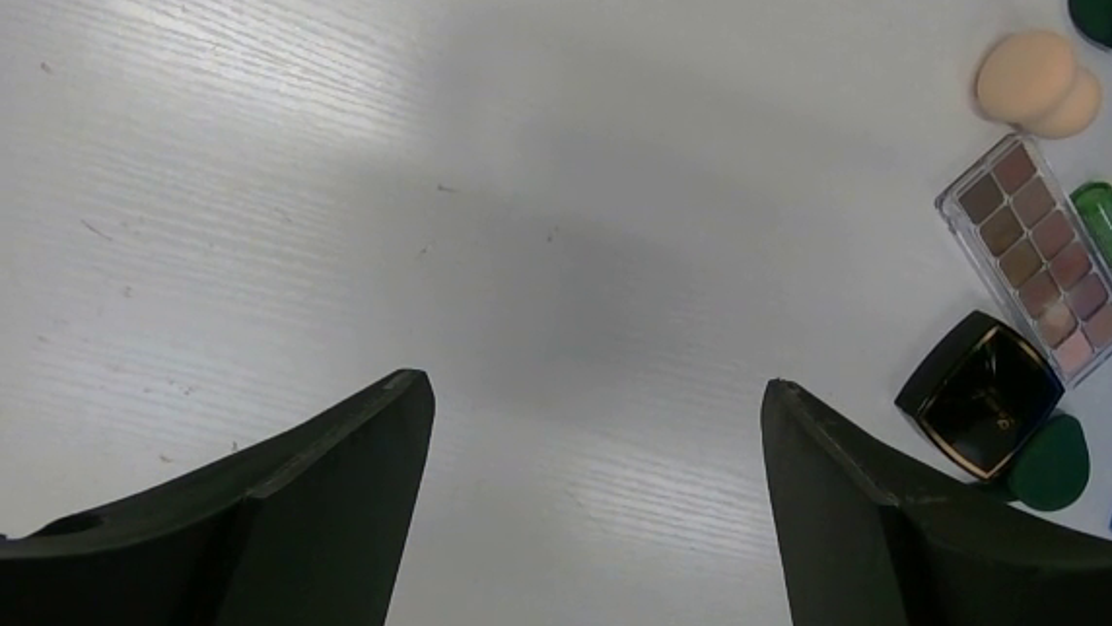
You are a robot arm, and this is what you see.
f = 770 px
(1) Would you mind estimating how wide the brownish palette is?
a: 3.0 centimetres b: 1.7 centimetres c: 5.3 centimetres d: 9.3 centimetres
Solution: c: 5.3 centimetres
(2) What depth does the camera see the green tube at?
a: 35.6 centimetres b: 20.1 centimetres c: 11.4 centimetres
Solution: a: 35.6 centimetres
(3) Estimate how far from the lens the brownish palette is.
a: 75.1 centimetres b: 35.7 centimetres
Solution: b: 35.7 centimetres
